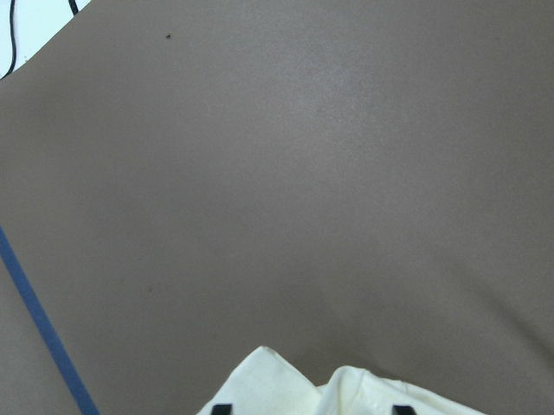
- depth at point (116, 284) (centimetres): 26
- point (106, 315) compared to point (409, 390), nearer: point (409, 390)
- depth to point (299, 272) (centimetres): 23
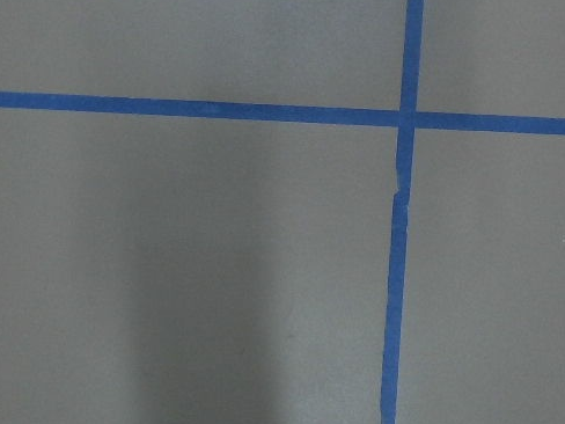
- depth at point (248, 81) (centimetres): 33
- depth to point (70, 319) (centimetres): 35
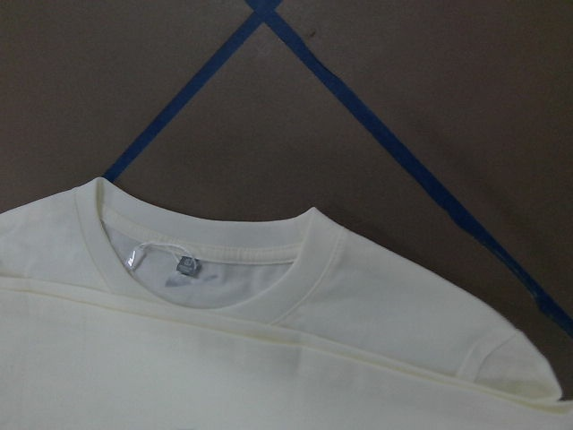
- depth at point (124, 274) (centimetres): 31
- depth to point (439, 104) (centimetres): 26
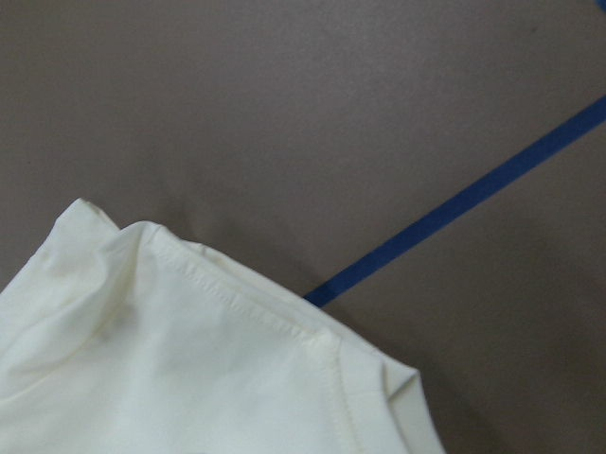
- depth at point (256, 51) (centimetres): 26
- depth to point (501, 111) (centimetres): 22
